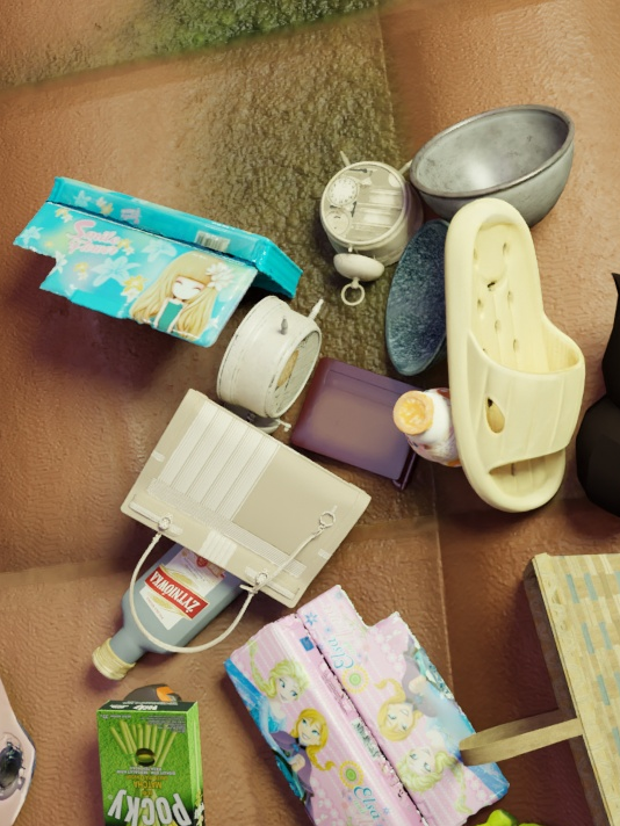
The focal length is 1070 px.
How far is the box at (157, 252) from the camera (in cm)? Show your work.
Edge pixels: (37, 210), (294, 296)
Real span: about 24.1 cm
Apparent span = sqrt((294 - 37)^2 + (296 - 210)^2) = 271 px
Distance = focal length * real span / apparent span = 1070 * 24.1 / 271 = 95.2 cm
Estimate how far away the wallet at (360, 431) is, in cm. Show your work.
Edge pixels: (301, 408), (415, 454)
Real span: about 11.1 cm
Apparent span = sqrt((415 - 301)^2 + (454 - 408)^2) = 123 px
Distance = focal length * real span / apparent span = 1070 * 11.1 / 123 = 96.6 cm
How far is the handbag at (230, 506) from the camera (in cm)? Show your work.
Edge pixels: (277, 439), (152, 644)
Real span: about 20.3 cm
Apparent span = sqrt((277 - 152)^2 + (644 - 439)^2) = 240 px
Distance = focal length * real span / apparent span = 1070 * 20.3 / 240 = 90.5 cm
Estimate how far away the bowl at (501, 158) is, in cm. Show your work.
Edge pixels: (409, 165), (572, 165)
Real span: about 14.1 cm
Apparent span = 572 - 409 = 163 px
Distance = focal length * real span / apparent span = 1070 * 14.1 / 163 = 92.6 cm
